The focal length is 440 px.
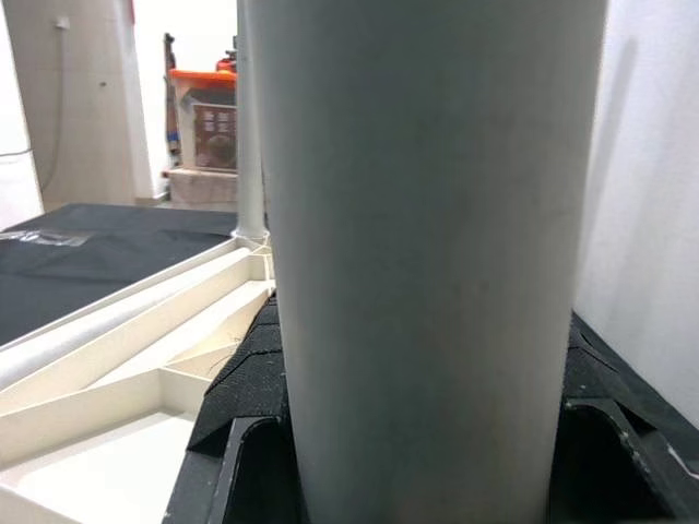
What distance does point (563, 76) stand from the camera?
1.80 inches

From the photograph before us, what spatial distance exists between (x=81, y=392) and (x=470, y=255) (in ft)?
1.027

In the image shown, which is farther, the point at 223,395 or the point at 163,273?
the point at 163,273

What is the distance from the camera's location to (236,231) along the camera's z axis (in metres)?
0.633

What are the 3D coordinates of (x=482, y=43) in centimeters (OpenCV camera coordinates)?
(1.3, -2.1, 4.3)

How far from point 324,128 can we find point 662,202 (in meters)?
0.491

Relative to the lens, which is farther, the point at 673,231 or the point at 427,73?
the point at 673,231

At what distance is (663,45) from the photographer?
448mm

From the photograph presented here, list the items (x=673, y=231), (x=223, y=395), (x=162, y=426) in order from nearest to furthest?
1. (x=223, y=395)
2. (x=162, y=426)
3. (x=673, y=231)

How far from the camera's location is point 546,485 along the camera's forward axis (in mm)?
62

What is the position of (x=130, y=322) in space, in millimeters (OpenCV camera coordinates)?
(-190, 56, 382)

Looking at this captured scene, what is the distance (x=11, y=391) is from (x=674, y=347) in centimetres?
52.7

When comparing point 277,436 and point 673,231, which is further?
point 673,231

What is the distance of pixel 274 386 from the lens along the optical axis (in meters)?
0.065

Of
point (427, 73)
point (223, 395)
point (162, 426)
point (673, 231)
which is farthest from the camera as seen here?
point (673, 231)

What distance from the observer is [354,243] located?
51 mm

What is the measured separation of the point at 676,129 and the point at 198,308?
504mm

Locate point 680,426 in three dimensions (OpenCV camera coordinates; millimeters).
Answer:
(273, 139, 366)

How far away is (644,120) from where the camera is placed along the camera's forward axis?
1.518ft

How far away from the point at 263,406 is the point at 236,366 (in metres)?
0.011

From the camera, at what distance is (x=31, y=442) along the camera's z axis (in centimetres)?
26.6

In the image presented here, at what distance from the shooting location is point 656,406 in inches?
15.28

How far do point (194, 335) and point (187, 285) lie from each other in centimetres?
7.9
